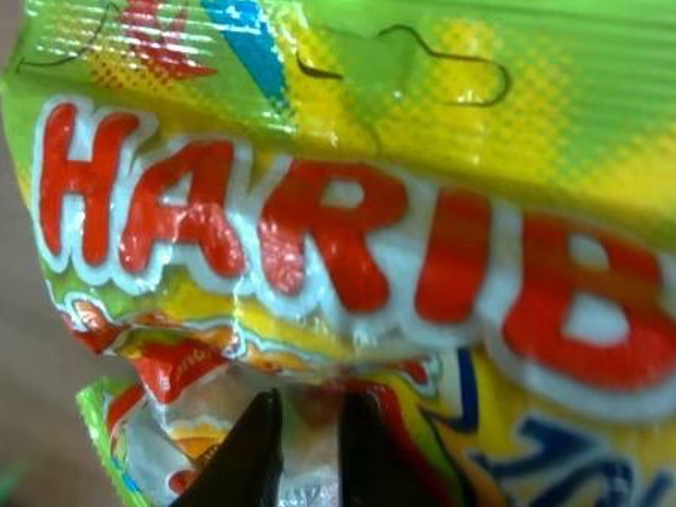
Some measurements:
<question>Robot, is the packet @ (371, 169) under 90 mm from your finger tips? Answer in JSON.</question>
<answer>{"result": true}</answer>
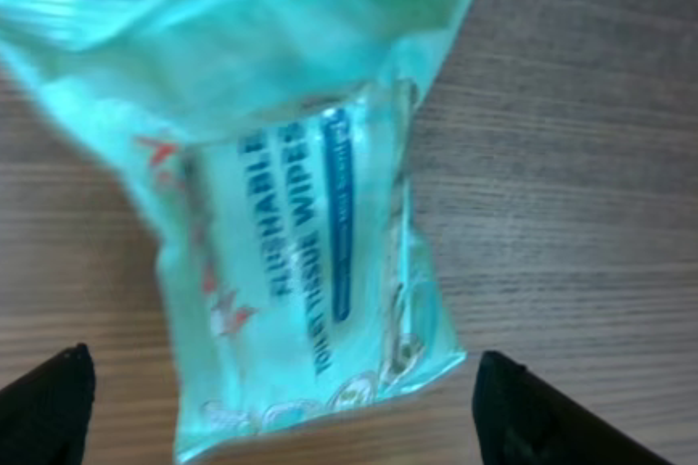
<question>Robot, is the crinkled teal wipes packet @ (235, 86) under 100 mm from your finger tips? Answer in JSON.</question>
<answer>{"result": true}</answer>
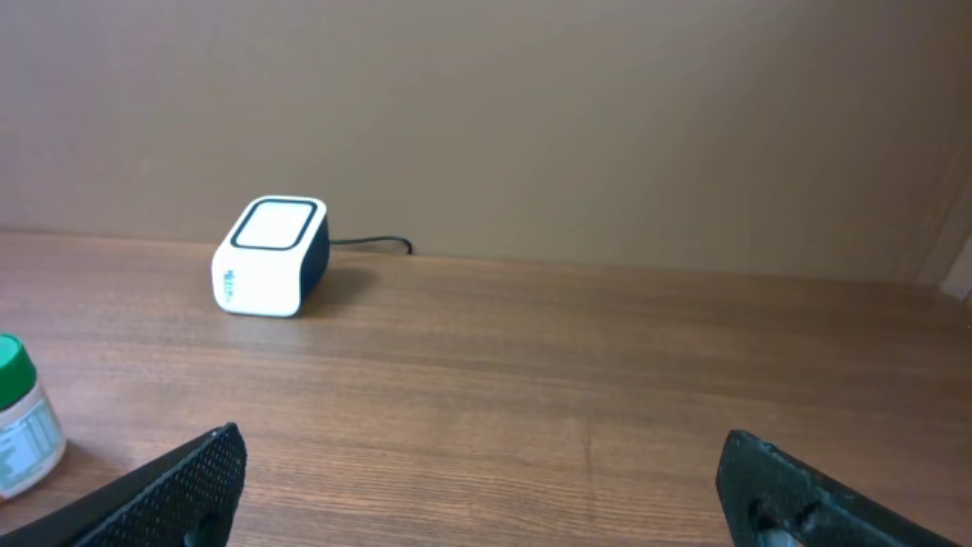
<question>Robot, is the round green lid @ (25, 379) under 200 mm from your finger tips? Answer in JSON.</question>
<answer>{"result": false}</answer>
